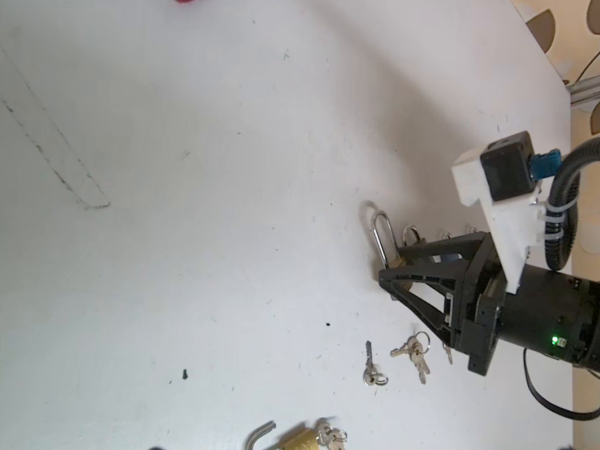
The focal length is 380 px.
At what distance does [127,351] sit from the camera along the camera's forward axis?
0.21 metres

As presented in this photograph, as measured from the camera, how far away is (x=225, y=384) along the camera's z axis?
235mm

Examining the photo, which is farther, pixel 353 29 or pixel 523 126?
pixel 523 126

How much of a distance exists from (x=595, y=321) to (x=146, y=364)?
26.9 cm

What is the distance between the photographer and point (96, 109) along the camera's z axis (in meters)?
0.22

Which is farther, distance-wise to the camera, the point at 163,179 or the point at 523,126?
the point at 523,126

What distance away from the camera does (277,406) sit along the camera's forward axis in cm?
25.3

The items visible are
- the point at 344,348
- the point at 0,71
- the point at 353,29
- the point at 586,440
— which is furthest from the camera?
the point at 586,440

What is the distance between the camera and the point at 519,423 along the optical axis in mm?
456

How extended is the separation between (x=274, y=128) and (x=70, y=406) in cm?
18.9

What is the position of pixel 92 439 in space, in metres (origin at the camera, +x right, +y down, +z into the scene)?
(-0.098, 0.098, 0.195)

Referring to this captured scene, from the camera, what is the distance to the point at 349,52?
1.096 feet

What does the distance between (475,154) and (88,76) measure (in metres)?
0.22

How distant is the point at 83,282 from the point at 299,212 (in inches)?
5.36

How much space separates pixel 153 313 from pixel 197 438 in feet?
0.24

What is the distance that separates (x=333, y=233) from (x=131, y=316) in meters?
0.15

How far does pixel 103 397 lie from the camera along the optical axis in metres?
0.20

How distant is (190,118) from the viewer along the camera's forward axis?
0.24 metres

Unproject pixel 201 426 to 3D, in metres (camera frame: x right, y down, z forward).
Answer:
(-0.055, 0.110, 0.224)

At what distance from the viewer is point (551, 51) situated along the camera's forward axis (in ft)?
2.25

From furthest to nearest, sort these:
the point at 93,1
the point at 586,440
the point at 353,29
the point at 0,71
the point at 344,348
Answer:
the point at 586,440 > the point at 353,29 > the point at 344,348 > the point at 93,1 > the point at 0,71

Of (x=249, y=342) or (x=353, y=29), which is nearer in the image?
(x=249, y=342)

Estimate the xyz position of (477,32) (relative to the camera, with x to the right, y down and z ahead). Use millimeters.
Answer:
(240, -239, 489)
